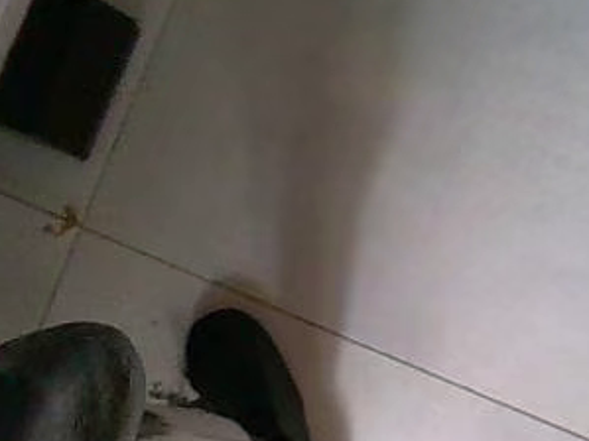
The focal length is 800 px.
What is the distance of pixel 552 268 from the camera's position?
2.010 ft

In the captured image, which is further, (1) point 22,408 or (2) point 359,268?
(2) point 359,268

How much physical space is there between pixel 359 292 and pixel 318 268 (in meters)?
0.04

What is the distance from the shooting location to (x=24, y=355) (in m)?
0.08

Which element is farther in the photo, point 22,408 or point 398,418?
point 398,418

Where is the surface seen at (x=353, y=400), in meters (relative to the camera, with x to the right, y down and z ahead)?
(0.047, 0.142, 0.614)

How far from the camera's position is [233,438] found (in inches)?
14.83

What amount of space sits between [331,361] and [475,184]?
0.583ft

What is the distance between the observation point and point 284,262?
24.53 inches

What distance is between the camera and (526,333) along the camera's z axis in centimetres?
61.1

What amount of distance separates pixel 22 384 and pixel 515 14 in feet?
1.99

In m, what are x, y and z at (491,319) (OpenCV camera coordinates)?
(0.155, 0.078, 0.612)

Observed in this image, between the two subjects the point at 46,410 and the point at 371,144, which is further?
the point at 371,144

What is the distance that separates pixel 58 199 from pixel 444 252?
0.30 m

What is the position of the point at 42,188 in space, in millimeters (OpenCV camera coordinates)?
(-195, -24, 636)

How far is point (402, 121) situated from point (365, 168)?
4.6 cm

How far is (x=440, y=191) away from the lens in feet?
2.03

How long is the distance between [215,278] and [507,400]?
0.816ft

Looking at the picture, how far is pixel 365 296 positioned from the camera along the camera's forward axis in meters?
0.62

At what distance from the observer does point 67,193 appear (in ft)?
2.08

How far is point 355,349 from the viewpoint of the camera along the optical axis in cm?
61.7
